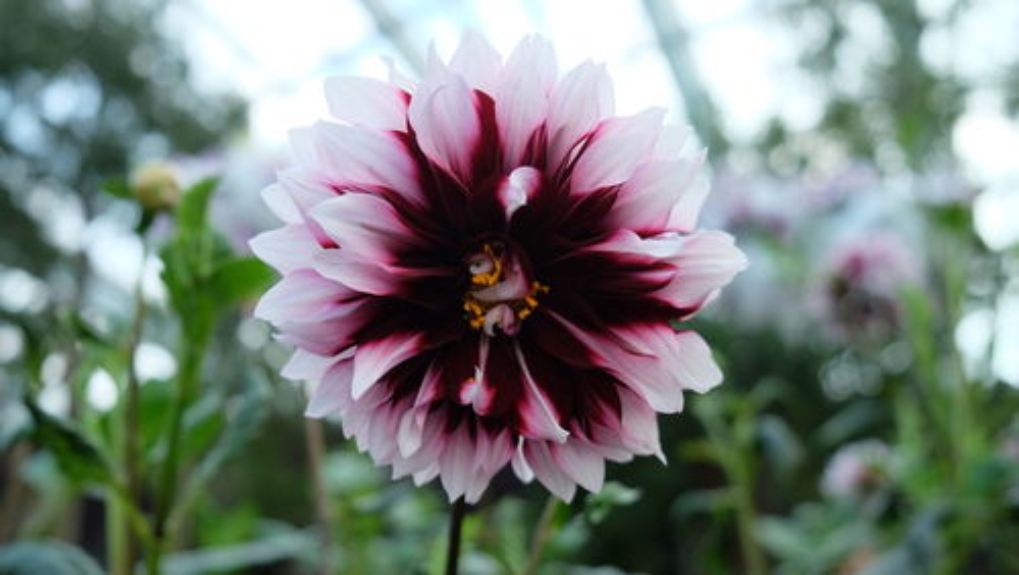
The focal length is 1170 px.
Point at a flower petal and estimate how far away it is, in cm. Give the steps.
Position in the image: (524, 94)
Endpoints: (506, 166), (539, 37)
Span in pixels = sqrt((539 - 506)^2 + (166 - 37)^2) = 133 px
Physical span: about 2.8 cm
Distance = focal length * physical span / span in pixels = 1170 * 2.8 / 133 = 24.6 cm
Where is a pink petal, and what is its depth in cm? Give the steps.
Position in the image: (632, 368)
Endpoints: (551, 312), (681, 402)
Span in pixels = sqrt((681 - 551)^2 + (402 - 312)^2) = 158 px
Physical span: about 3.3 cm
Distance = focal length * physical span / span in pixels = 1170 * 3.3 / 158 = 24.4 cm
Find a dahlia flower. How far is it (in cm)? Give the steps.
Position in the image: (492, 272)
Endpoints: (284, 170), (720, 378)
Span in pixels = sqrt((720 - 284)^2 + (378 - 170)^2) = 483 px
Physical span: about 10.1 cm
Distance = focal length * physical span / span in pixels = 1170 * 10.1 / 483 = 24.5 cm
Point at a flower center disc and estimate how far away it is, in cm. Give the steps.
Position in the image: (498, 290)
Endpoints: (492, 243), (506, 333)
Span in pixels = sqrt((506 - 492)^2 + (333 - 243)^2) = 91 px
Physical span: about 1.9 cm
Distance = focal length * physical span / span in pixels = 1170 * 1.9 / 91 = 24.4 cm
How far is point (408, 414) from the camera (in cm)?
23.9
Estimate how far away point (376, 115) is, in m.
0.249
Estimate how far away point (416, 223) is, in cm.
24.9
